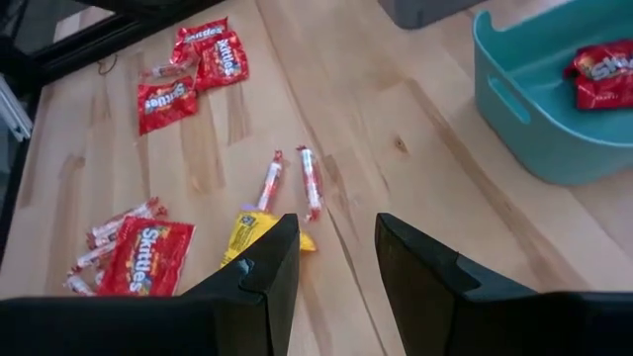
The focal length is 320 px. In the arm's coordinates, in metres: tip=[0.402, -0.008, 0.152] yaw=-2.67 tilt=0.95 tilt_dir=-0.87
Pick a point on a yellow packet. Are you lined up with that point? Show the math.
Yellow packet: pixel (247, 230)
Going straight down, the gripper lands at: (393, 307)
Offset right in the picture ~ -0.109 m
Offset up in the picture ~ 0.061 m
Picture right, in the arm's axes = (cos(yaw), sin(yaw)) = (cos(-2.67), sin(-2.67)) = (-0.891, -0.454)
Picture up, in the arm's axes = (-sin(yaw), cos(yaw)) = (0.454, -0.891)
Move = offset right * picture right + offset up * picture up = -0.109 * (-0.891, -0.454) + 0.061 * (0.454, -0.891) = (0.125, -0.005) m
New position = tip + move = (0.402, -0.008) + (0.125, -0.005) = (0.527, -0.013) m
Distance to move = sqrt(0.125**2 + (-0.005)**2) = 0.125 m
Lined up (within 0.02 m)? 0.125 >= 0.02, so no
